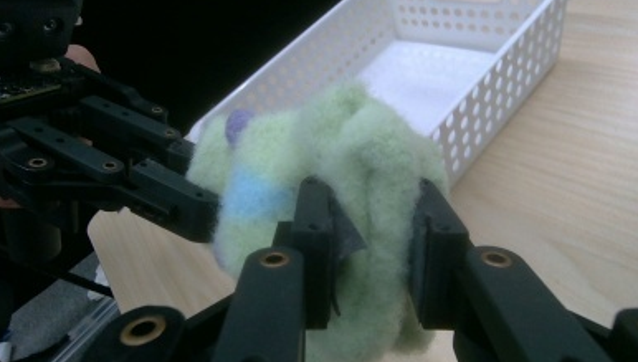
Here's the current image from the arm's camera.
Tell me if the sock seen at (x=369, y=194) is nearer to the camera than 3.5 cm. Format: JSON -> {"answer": false}
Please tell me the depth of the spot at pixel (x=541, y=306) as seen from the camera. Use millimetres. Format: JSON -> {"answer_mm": 54}
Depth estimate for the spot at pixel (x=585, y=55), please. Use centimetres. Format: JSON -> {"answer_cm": 30.8}
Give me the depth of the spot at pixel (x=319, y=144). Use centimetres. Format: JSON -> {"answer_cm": 9.0}
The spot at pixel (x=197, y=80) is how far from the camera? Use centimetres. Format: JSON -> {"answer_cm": 92.2}
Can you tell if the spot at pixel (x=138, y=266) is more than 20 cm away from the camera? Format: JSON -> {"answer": true}
